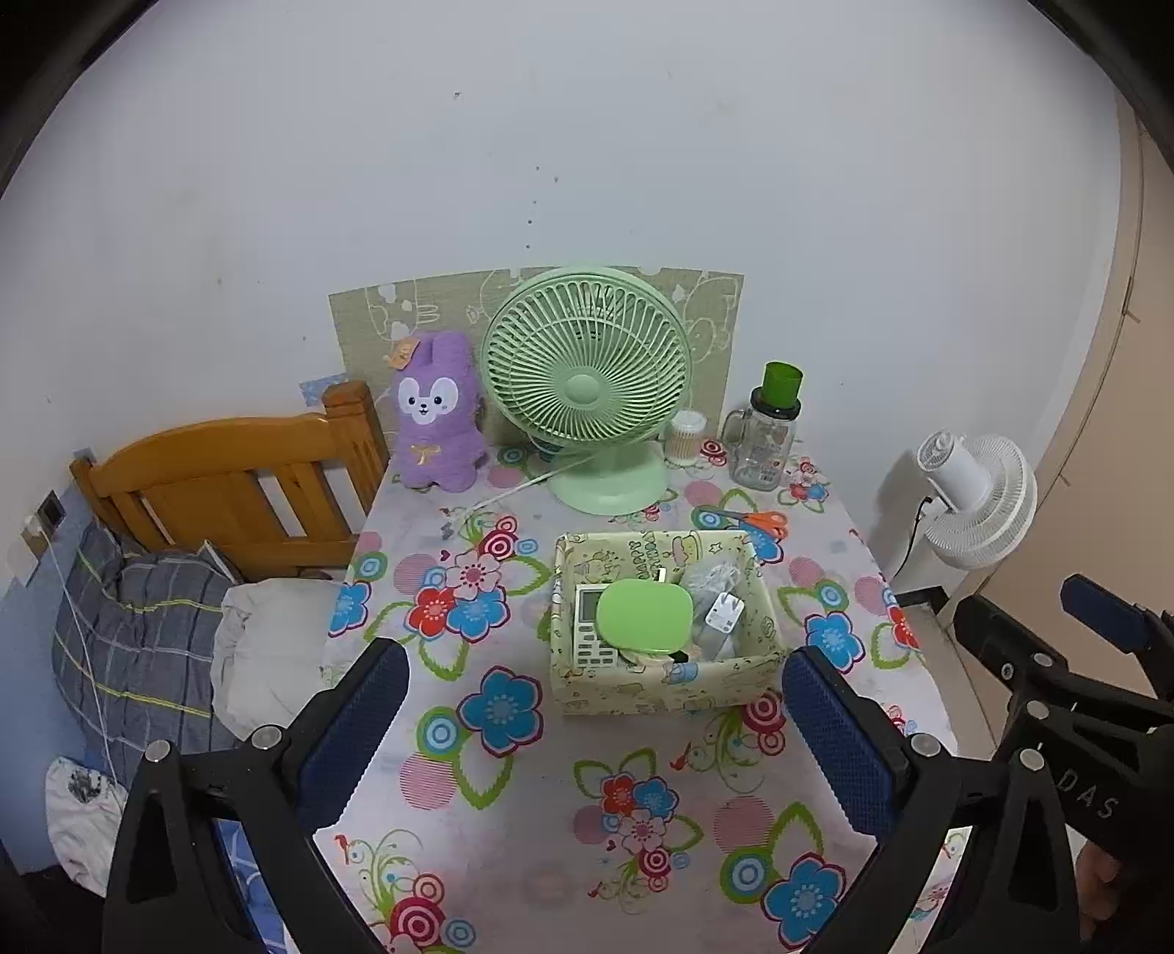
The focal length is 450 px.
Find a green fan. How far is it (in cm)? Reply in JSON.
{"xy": [585, 356], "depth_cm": 40.3}
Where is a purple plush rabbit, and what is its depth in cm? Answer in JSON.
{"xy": [438, 442], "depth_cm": 58.9}
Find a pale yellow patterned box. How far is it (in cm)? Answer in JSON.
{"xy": [585, 558], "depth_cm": 46.1}
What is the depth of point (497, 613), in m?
0.492
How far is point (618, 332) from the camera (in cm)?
38.6
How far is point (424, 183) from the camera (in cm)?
43.2
